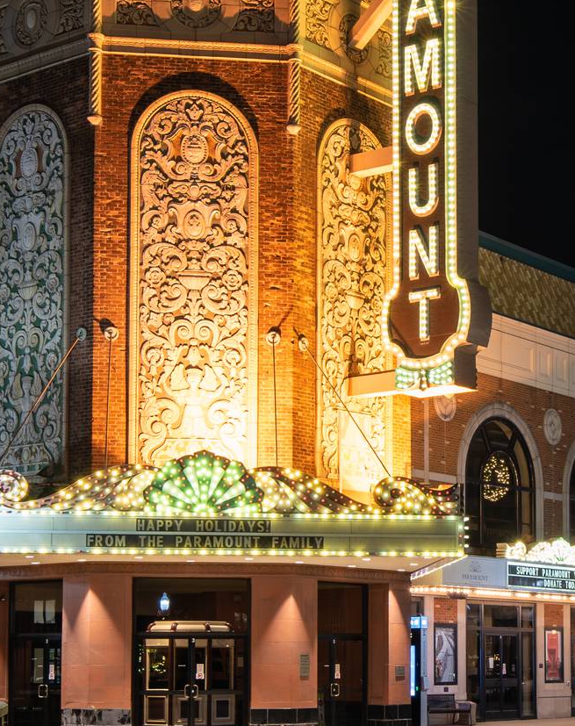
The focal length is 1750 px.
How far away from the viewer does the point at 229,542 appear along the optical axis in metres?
36.4

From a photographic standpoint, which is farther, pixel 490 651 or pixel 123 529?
pixel 490 651

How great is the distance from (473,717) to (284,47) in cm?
1941

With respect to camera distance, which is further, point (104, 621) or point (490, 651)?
point (490, 651)

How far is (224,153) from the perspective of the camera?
39.3 m

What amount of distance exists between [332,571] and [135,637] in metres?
4.53

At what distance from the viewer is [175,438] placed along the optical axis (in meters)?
38.5

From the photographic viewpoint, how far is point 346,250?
134 ft

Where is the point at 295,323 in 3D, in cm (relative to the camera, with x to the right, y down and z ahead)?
(18, -88, 3878)

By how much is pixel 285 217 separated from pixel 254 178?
1163mm

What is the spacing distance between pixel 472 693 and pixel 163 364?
610 inches

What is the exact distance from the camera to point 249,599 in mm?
38494

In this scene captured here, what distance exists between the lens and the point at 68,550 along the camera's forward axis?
36217 millimetres

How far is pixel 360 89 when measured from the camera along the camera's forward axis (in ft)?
136

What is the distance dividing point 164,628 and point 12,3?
1505cm

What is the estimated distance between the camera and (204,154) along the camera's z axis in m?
39.2

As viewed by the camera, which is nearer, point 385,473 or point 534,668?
point 385,473

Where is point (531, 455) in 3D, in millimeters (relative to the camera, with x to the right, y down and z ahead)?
(7125, 2698, 50995)

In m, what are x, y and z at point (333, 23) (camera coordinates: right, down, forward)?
(1.06, -8.00, 40.79)

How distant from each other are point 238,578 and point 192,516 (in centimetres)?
283

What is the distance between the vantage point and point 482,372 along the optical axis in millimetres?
47907
